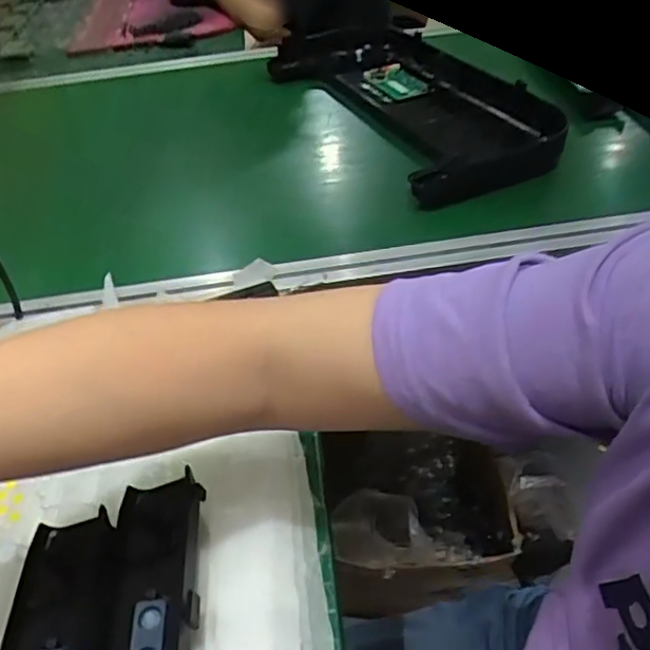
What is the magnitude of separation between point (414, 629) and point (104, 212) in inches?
35.83

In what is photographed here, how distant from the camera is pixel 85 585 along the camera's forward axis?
0.353 m

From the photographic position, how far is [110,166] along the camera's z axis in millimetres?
1106

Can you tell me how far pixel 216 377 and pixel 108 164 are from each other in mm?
935

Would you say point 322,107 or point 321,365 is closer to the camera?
point 321,365

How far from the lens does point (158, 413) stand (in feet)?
0.934

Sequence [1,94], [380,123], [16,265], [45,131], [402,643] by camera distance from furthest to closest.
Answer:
[16,265] > [45,131] > [1,94] > [380,123] > [402,643]

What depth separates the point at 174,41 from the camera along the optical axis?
1019 mm

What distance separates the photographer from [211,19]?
98.6 centimetres

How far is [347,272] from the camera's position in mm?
564

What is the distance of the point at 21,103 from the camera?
3.235ft

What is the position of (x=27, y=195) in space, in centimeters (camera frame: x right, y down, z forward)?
(-52.5, -22.9, 109.3)

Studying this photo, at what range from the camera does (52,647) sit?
1.097 ft

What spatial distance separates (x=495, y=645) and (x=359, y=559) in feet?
1.657

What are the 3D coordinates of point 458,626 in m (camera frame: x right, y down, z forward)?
(0.109, 0.246, 0.504)

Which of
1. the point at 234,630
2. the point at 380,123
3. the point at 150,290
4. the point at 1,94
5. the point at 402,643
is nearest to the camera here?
the point at 234,630

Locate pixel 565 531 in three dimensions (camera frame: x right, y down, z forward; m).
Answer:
(0.414, 0.356, 1.067)

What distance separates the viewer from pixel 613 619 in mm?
270

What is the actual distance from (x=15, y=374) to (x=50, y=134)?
3.091 ft

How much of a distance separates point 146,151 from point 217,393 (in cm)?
86.6

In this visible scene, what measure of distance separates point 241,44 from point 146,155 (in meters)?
0.248

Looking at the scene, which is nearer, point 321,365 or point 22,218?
point 321,365

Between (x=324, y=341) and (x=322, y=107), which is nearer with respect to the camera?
(x=324, y=341)
